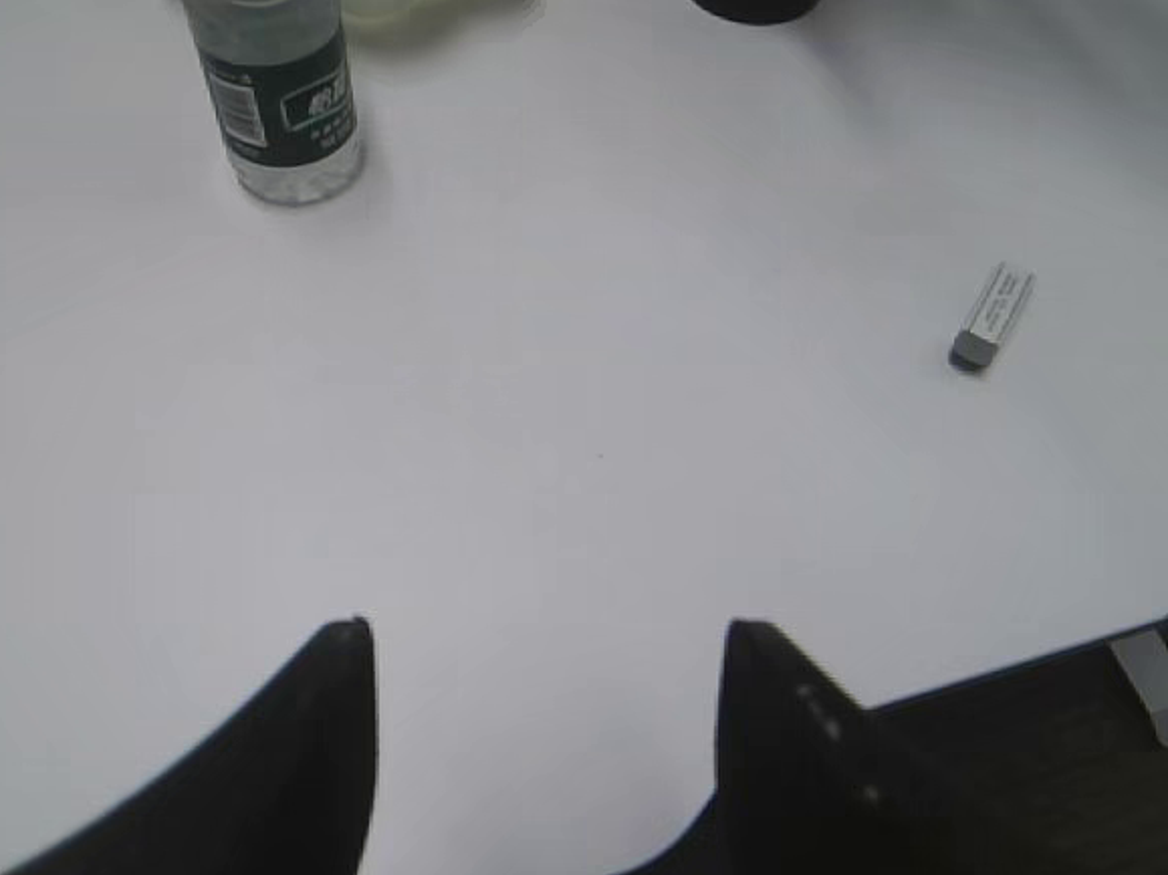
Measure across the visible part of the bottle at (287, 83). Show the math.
True size: about 5.3 cm
Opposite edges: (211, 95), (347, 75)
Size in pixels = sqrt((347 - 211)^2 + (95 - 75)^2) = 137 px
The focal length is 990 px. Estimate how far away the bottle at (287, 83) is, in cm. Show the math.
Depth = focal length * true size / size in pixels = 990 * 5.3 / 137 = 38.3 cm
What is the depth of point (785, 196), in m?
0.452
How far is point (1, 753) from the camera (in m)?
0.316
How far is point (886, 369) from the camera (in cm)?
40.4
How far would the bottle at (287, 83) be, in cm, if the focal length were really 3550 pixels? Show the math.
Depth = focal length * true size / size in pixels = 3550 * 5.3 / 137 = 137.3 cm
